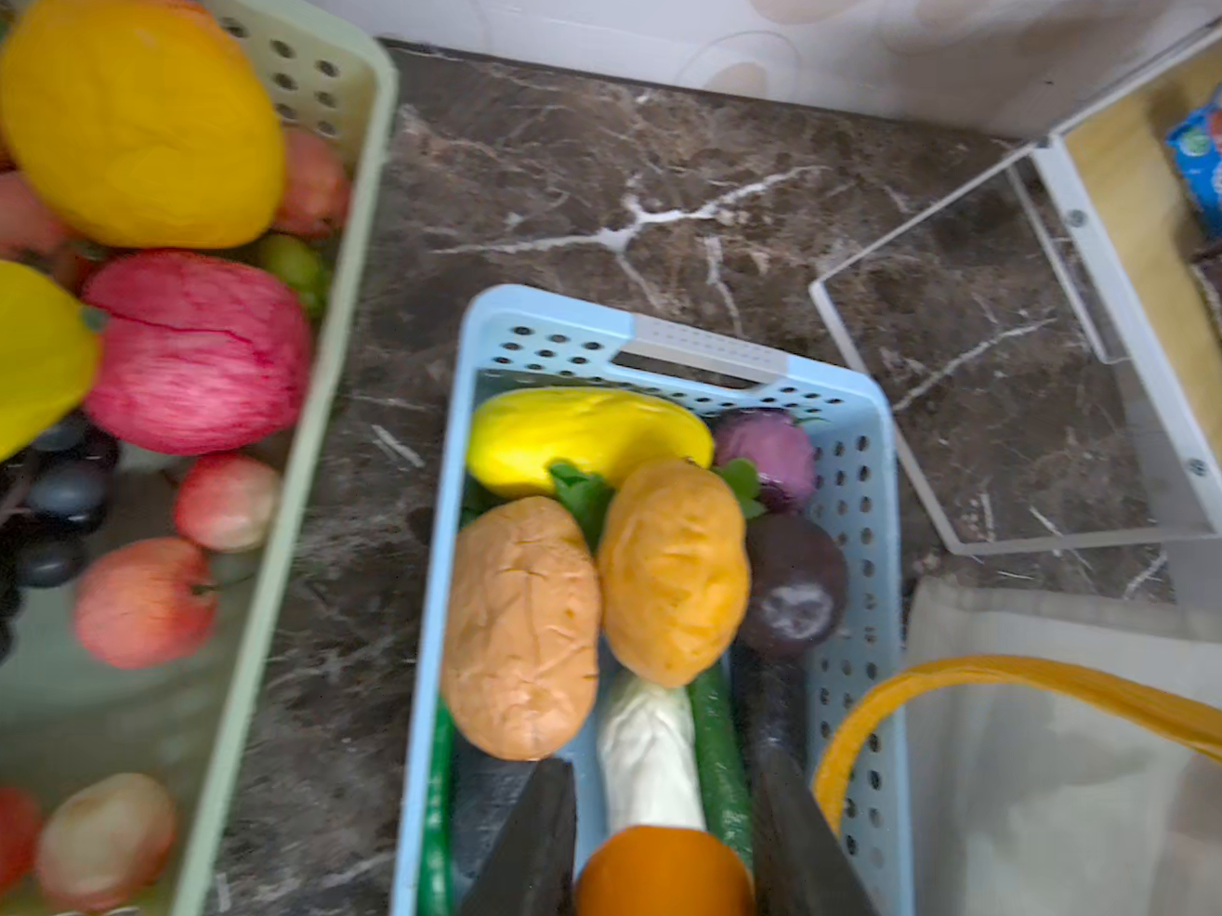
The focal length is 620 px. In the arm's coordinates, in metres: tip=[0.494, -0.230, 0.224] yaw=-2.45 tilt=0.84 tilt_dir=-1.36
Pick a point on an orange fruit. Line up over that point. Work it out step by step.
Orange fruit: pixel (660, 906)
Where the gripper would land: (657, 799)
Offset right in the picture: about -0.008 m
Offset up in the picture: about -0.006 m
Picture right, in the arm's axes = (cos(yaw), sin(yaw)) = (cos(-2.45), sin(-2.45)) = (-0.770, -0.638)
Picture up, in the arm's axes = (-sin(yaw), cos(yaw)) = (0.638, -0.770)
Move = offset right * picture right + offset up * picture up = -0.008 * (-0.770, -0.638) + (-0.006) * (0.638, -0.770) = (0.002, 0.010) m
New position = tip + move = (0.494, -0.230) + (0.002, 0.010) = (0.496, -0.220) m
Length of the move = sqrt(0.002^2 + 0.010^2) = 0.010 m
Already lined up (within 0.02 m)? 0.010 < 0.02, so yes
